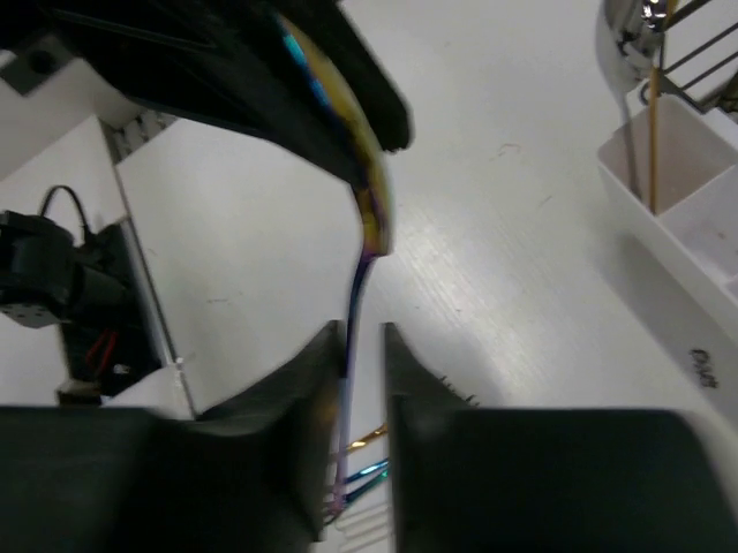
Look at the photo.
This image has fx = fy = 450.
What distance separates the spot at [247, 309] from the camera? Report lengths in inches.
17.8

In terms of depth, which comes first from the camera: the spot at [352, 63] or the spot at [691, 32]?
spot at [352, 63]

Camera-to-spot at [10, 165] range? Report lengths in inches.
24.5

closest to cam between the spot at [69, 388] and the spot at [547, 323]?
spot at [547, 323]

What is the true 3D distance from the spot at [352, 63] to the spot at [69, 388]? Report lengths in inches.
21.2

